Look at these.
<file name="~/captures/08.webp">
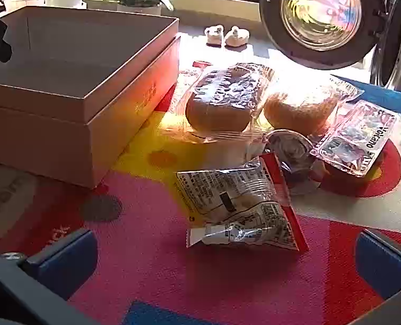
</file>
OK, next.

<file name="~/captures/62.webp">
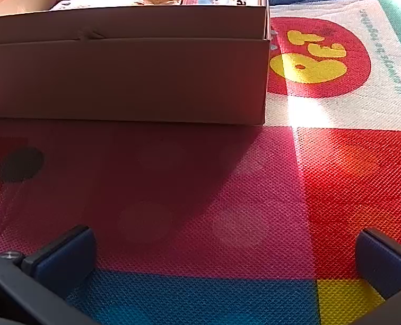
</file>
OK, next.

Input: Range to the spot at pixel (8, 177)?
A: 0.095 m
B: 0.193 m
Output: B
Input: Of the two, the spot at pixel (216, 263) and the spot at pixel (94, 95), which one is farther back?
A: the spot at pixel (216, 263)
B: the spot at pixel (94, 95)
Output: B
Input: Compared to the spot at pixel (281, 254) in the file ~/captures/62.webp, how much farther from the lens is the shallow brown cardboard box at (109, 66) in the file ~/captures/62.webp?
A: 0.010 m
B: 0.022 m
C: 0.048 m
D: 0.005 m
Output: C
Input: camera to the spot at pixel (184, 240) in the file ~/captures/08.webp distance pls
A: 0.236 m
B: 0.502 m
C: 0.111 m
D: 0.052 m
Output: A
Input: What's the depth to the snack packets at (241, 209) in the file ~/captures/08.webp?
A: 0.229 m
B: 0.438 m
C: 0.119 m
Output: A
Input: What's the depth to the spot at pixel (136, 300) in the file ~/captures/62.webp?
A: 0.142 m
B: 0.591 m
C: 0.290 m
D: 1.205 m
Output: A
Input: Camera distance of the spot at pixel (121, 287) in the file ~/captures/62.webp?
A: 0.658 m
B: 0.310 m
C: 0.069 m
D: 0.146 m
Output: D
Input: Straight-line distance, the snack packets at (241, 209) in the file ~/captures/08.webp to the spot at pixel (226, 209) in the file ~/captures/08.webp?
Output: 0.009 m
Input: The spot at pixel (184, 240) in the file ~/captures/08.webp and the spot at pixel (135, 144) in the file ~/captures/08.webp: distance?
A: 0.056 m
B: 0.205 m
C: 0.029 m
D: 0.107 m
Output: D
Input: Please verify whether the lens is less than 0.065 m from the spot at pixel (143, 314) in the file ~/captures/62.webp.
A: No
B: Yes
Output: A
